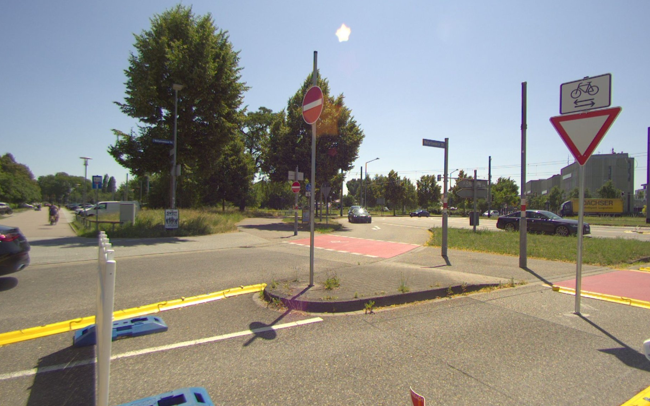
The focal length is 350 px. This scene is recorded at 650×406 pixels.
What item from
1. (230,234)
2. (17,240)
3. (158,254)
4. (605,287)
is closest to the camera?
(17,240)

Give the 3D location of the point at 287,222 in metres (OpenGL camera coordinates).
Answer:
(-2.95, -1.47, -27.13)

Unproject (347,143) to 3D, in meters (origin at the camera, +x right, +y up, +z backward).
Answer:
(1.73, 4.35, -26.47)

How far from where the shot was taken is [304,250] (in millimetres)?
11229

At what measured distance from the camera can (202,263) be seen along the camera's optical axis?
8479mm

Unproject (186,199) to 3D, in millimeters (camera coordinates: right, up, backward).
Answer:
(-15672, 409, -39362)

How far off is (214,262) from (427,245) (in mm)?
7933

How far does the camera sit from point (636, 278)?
7340mm

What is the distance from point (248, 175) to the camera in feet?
122

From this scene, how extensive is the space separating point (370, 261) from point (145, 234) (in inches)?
463

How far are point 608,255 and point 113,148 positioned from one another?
20.7 metres

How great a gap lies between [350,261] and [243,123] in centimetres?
1463

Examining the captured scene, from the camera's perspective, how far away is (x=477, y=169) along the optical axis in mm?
19778

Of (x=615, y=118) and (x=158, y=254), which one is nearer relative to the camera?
(x=615, y=118)

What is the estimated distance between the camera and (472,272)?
738 centimetres

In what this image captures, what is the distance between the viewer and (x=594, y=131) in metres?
4.99

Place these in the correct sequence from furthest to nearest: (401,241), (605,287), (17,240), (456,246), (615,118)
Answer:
(401,241) > (456,246) > (605,287) > (17,240) > (615,118)

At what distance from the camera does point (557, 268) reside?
27.3ft

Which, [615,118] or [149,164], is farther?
[149,164]

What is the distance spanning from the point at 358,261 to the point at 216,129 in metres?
14.2

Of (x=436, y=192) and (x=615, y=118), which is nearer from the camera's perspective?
(x=615, y=118)

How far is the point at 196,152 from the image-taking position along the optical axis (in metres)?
20.1

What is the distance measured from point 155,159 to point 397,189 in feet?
191
